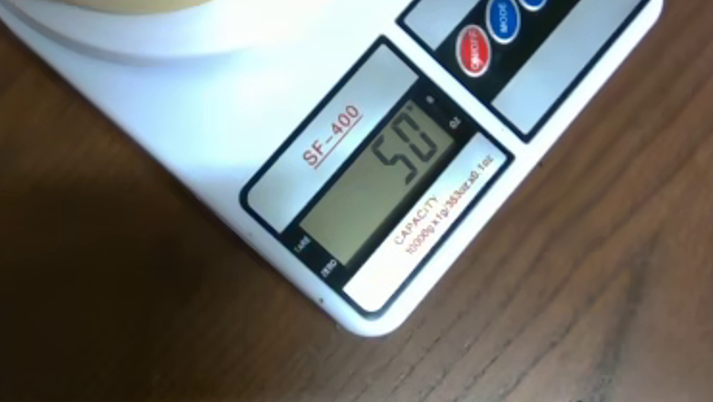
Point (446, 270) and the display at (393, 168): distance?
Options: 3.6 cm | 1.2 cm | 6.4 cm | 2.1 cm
3.6 cm
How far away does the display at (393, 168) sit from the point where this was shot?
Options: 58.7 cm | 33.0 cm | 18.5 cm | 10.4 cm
18.5 cm
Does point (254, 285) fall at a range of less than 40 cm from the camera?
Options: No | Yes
Yes
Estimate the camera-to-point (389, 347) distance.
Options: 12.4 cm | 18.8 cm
18.8 cm
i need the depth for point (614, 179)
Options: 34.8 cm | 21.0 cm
21.0 cm
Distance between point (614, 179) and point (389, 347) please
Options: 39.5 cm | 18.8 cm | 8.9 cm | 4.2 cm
8.9 cm
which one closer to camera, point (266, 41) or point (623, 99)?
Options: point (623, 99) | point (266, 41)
point (266, 41)
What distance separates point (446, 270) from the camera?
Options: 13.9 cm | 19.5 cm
19.5 cm
